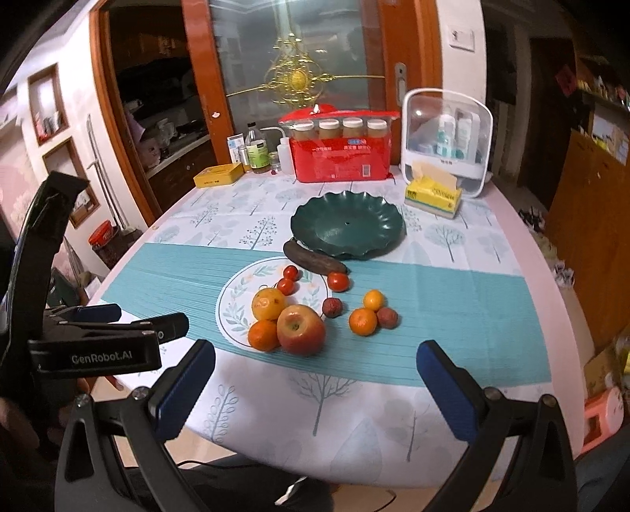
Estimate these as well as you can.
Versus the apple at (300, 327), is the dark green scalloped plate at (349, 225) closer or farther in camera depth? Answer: Farther
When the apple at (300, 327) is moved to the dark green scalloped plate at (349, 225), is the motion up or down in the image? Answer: Up
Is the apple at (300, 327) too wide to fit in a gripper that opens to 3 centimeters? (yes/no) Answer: Yes
